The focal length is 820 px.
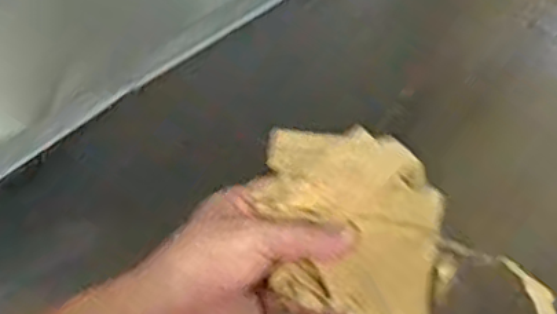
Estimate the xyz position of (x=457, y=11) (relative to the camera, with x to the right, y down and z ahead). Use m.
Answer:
(0.347, -0.282, 1.592)

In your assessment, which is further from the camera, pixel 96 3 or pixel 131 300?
pixel 96 3

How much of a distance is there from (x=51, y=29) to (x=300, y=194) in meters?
1.215

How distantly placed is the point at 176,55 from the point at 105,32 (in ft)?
3.168

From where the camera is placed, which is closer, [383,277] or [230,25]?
[383,277]

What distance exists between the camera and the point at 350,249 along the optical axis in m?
0.492

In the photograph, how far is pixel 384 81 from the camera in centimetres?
153.2

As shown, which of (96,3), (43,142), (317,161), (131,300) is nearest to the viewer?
(131,300)

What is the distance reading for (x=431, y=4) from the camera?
1.579 meters

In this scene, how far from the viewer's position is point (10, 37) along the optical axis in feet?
5.217

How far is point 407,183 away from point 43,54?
1.262m

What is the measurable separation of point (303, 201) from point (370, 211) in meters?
0.043

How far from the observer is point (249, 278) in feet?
1.553

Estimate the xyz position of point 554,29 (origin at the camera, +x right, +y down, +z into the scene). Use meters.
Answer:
(0.556, -0.256, 1.651)

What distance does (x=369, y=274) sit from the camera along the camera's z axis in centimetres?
48.3

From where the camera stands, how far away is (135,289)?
1.493ft

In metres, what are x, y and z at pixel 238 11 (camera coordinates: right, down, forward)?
(-0.033, -0.122, 0.685)

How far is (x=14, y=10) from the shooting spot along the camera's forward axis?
5.287 feet

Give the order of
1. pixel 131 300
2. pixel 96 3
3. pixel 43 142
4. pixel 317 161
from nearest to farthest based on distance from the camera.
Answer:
pixel 131 300, pixel 317 161, pixel 43 142, pixel 96 3

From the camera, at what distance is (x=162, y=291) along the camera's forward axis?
17.97 inches

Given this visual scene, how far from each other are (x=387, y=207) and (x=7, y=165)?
31.1 cm

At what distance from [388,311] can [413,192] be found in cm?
7.3
